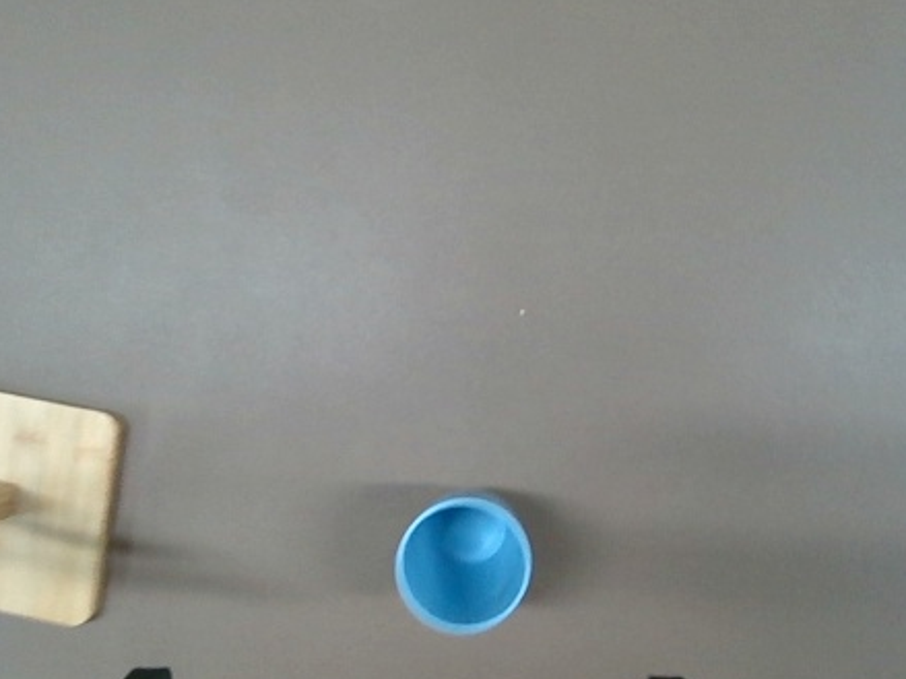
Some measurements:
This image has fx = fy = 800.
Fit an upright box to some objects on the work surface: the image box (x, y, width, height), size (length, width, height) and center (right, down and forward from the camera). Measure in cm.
- blue cup: [396, 495, 136, 141], [8.1, 6.4, 9.3], [0.9, 14.4, 51.7] cm

